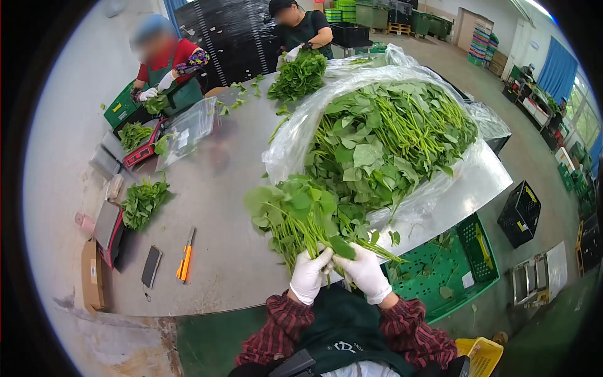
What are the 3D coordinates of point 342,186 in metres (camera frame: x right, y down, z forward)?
(0.073, -0.035, 0.588)

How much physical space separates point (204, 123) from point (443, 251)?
152.9 centimetres

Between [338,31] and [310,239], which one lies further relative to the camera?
[338,31]

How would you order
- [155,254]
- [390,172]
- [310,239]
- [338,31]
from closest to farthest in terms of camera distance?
1. [310,239]
2. [390,172]
3. [155,254]
4. [338,31]

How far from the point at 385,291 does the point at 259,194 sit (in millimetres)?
285

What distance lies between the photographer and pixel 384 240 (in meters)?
0.53

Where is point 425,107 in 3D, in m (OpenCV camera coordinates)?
(0.314, -0.269, 0.461)

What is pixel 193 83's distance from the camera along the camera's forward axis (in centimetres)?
97.4

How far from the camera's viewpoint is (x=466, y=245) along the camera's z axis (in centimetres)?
86.6

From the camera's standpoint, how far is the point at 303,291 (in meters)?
0.32

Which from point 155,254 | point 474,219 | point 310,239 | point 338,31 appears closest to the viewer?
point 310,239

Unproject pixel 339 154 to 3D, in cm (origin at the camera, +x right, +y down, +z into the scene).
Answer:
(5.4, -11.4, 49.0)

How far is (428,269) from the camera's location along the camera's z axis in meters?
0.85

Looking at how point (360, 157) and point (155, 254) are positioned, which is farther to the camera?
point (155, 254)

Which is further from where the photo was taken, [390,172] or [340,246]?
[390,172]

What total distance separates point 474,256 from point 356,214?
34.43 inches

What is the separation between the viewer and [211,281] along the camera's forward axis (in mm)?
490

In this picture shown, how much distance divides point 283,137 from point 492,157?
0.98 m

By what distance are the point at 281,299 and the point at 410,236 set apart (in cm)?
40.9

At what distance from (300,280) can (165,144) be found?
3.929 ft

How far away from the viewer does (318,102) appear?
0.52m

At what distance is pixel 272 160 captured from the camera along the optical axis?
592mm

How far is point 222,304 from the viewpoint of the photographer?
45.6 centimetres
